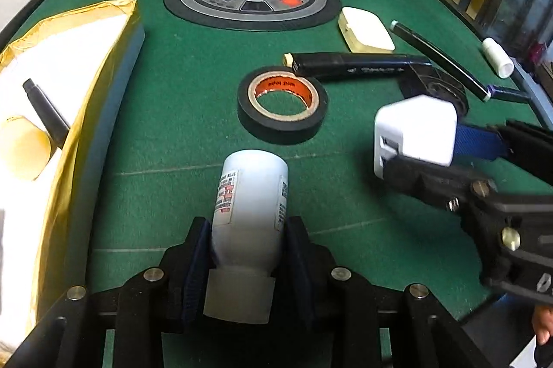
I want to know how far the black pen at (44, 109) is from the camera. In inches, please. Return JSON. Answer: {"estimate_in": 6.6}
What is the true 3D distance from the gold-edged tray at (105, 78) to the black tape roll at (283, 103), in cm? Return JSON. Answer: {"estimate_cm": 12.3}
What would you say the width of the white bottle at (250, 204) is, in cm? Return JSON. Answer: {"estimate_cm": 2.9}
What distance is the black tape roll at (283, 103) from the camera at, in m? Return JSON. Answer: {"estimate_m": 0.188}
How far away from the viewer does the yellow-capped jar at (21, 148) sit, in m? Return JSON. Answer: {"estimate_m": 0.126}
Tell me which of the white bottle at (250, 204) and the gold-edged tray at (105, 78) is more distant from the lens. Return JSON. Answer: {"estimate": "gold-edged tray"}
